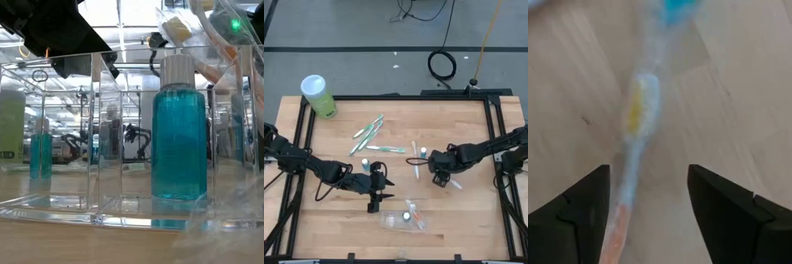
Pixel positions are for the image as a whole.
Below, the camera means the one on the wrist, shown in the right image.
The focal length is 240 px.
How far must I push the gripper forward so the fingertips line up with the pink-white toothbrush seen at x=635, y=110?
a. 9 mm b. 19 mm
b.
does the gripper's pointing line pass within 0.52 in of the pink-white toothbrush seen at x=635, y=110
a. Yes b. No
b.
